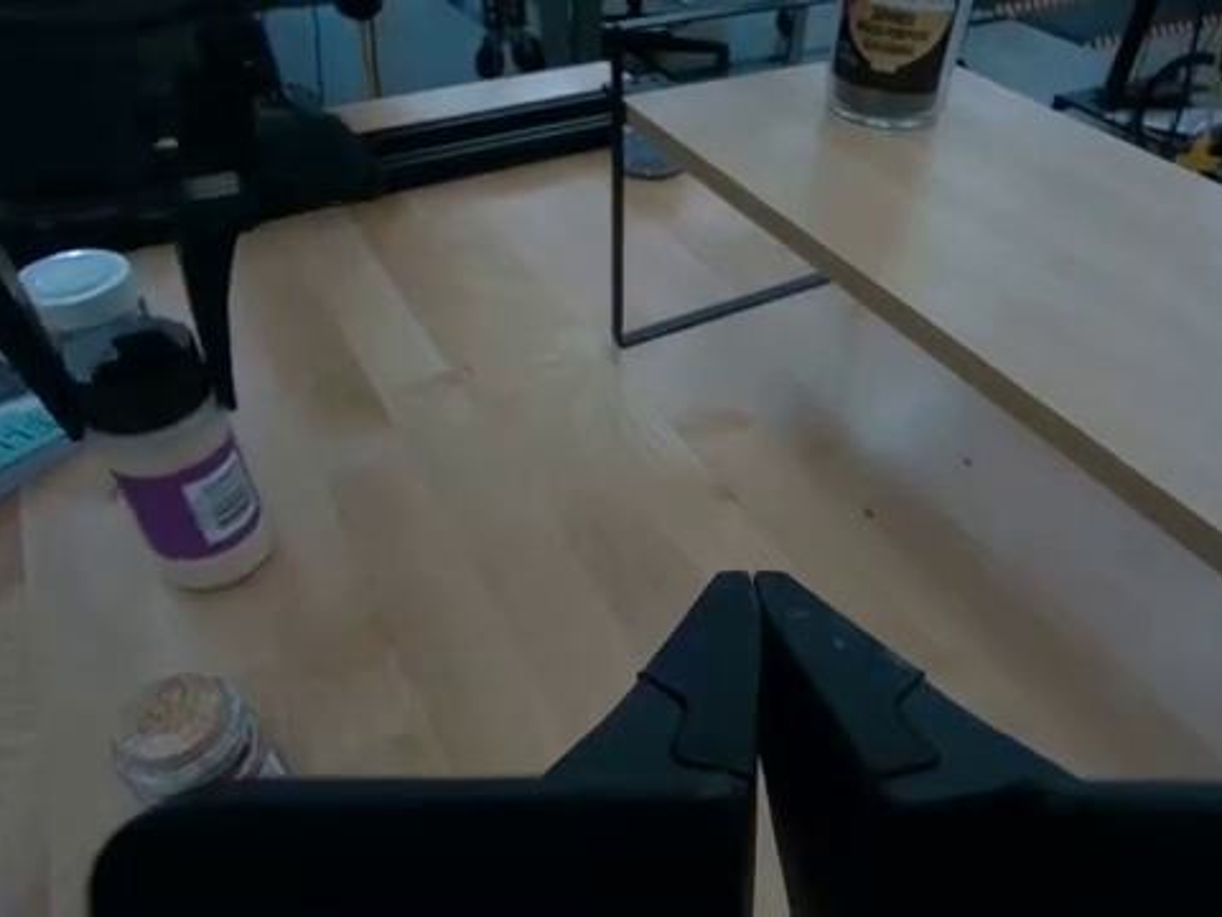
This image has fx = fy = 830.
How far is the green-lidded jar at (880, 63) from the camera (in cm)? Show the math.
Physical size ≈ 5.3 cm
Edges: (833, 63), (953, 63)
Size in the image = 953 - 833 = 120 px
Depth = focal length × physical size / size in the image = 830 × 5.3 / 120 = 36.7 cm
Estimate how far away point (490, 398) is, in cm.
46.1
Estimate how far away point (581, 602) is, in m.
0.365
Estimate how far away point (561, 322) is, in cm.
51.7
